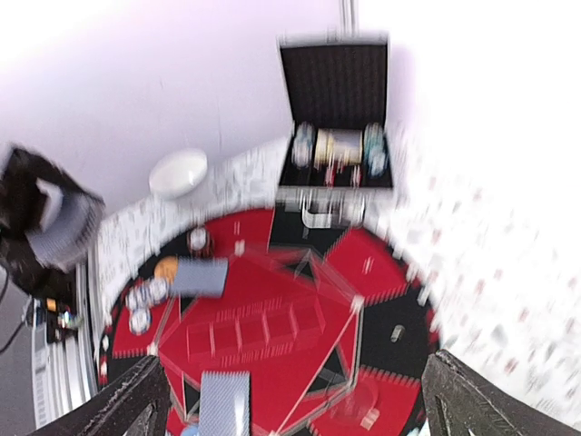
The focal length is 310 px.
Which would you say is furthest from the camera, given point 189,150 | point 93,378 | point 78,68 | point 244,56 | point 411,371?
point 189,150

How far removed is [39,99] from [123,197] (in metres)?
0.296

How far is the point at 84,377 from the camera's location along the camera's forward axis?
0.348 m

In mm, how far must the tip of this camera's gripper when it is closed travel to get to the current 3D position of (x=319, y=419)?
271

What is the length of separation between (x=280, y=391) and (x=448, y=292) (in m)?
0.258

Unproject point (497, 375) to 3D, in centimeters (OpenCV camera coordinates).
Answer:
(25.5, 19.7, 28.9)

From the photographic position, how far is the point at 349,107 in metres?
0.594

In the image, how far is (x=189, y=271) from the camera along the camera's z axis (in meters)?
0.457

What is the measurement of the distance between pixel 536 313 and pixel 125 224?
0.728 meters

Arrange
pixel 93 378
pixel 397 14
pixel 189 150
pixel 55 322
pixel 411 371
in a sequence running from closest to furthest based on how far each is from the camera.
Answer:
pixel 411 371, pixel 93 378, pixel 55 322, pixel 397 14, pixel 189 150

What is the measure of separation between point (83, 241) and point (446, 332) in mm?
404

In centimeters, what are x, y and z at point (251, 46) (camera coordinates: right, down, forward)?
(-8.5, -34.9, 57.1)

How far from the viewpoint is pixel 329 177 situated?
553 mm

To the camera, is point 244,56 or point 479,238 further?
point 244,56

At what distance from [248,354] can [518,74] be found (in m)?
0.554

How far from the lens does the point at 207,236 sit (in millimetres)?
475

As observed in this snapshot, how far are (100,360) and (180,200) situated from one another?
0.307 metres

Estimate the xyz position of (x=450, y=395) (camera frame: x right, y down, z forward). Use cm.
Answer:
(4.4, 5.0, 6.9)

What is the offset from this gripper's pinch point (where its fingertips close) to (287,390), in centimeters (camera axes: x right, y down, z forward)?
(-0.7, 15.2, 23.2)

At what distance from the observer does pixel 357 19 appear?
0.599 meters

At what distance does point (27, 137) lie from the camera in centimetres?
44.7

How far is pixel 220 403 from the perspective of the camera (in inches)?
12.55

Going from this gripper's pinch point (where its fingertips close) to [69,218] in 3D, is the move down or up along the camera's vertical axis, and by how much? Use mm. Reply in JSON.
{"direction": "up", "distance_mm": 51}

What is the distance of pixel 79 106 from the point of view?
18.72 inches

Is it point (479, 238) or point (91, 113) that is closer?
point (479, 238)

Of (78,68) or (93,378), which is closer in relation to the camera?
(93,378)

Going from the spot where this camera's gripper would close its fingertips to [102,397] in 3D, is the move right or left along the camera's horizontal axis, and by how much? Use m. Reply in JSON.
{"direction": "left", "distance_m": 0.051}
